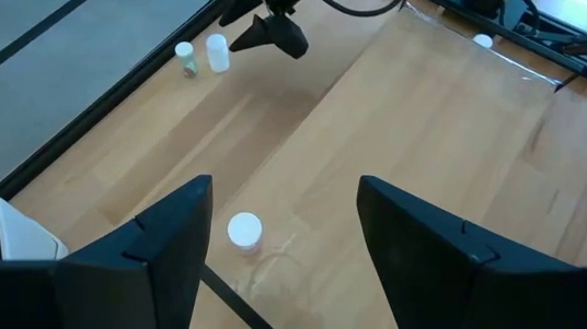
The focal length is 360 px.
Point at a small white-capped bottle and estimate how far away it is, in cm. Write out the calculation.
Pixel: (244, 231)
Edges: (238, 247), (254, 215)
Apparent size = √((254 − 238)² + (247 − 215)²) = 36 px
Physical size ≈ 2.7 cm
Distance from the camera = focal length × physical size ÷ apparent size = 360 × 2.7 ÷ 36 = 27.0 cm
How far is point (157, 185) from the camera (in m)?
0.508
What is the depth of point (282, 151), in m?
0.370
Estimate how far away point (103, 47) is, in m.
1.719
